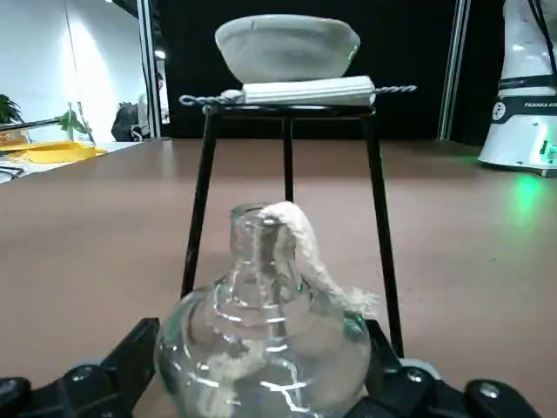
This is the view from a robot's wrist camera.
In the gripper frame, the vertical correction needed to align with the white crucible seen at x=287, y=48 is 11.6 cm up.
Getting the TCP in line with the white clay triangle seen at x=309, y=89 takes 2.0 cm to the right and 10.2 cm up.
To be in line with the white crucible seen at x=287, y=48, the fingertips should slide 1.1 cm to the right.
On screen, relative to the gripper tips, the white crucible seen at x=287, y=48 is higher.
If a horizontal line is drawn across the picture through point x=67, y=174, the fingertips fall below it.
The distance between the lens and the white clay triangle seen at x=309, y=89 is 13.5 cm.
